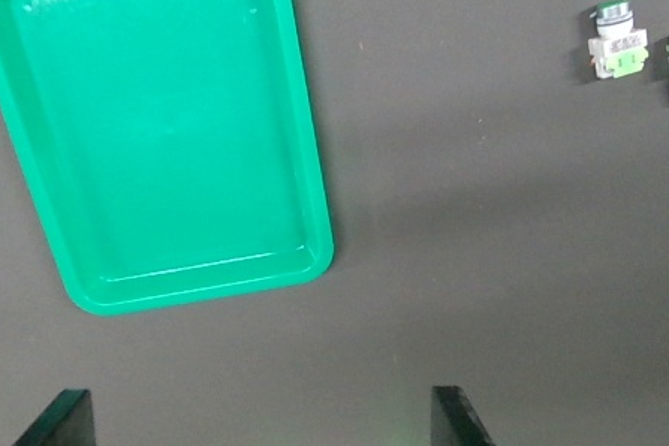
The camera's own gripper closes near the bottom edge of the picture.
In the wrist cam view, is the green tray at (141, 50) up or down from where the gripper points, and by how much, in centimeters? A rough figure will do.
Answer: up 17
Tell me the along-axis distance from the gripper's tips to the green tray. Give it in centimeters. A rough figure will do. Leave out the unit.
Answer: 36
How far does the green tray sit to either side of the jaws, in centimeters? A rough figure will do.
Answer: left 13
